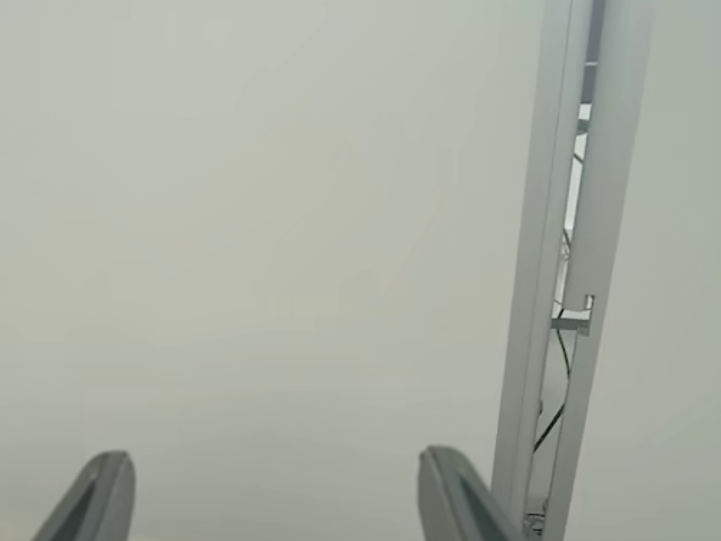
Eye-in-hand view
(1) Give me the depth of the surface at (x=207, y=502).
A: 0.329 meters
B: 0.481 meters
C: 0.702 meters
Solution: C
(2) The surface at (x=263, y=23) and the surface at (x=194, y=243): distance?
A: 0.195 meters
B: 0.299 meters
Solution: A
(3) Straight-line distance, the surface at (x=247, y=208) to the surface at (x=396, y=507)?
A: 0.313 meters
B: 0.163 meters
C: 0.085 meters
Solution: A
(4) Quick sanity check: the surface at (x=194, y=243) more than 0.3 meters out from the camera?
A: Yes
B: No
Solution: A
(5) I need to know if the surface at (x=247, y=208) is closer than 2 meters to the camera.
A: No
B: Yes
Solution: B
